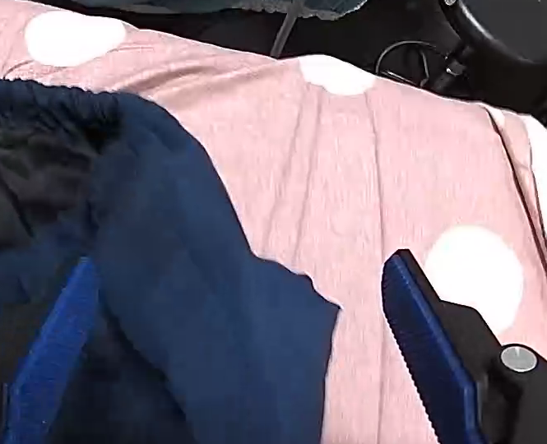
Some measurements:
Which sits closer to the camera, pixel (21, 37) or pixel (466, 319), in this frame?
pixel (466, 319)
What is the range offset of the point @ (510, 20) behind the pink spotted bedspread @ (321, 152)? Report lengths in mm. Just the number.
451
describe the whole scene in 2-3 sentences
A pink cloth with large white dots covers the surface, and a navy fabric item with a gathered edge lies on the left side of it. Two gripper fingers with ridged blue pads reach in from the bottom left and bottom right. Some dark equipment and a cable show behind the cloth at the top right.
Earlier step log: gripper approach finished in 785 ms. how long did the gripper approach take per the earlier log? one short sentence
The gripper approach took 785 ms.
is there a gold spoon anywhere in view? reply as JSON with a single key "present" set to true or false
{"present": false}
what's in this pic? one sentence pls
A dark navy garment or cloth lies on pink fabric with white dots, with two blue-padded gripper fingers in the foreground.
